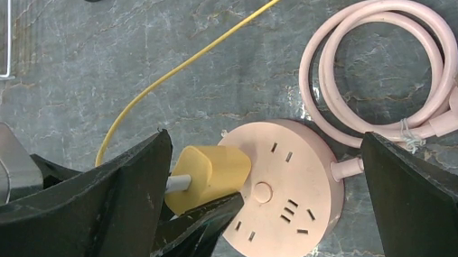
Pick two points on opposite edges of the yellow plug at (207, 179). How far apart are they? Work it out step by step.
Real span ≈ 3.5 cm
Endpoints: (194, 146), (215, 198)
Apparent span = √((215 − 194)² + (198 − 146)²) = 56 px
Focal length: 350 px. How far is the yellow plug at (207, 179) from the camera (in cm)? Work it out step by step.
Depth = focal length × real span / apparent span = 350 × 3.5 / 56 = 21.9 cm
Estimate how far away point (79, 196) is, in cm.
8.3
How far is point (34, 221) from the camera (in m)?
0.065
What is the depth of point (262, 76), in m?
0.283
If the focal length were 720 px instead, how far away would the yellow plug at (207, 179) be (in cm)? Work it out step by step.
Depth = focal length × real span / apparent span = 720 × 3.5 / 56 = 45.0 cm
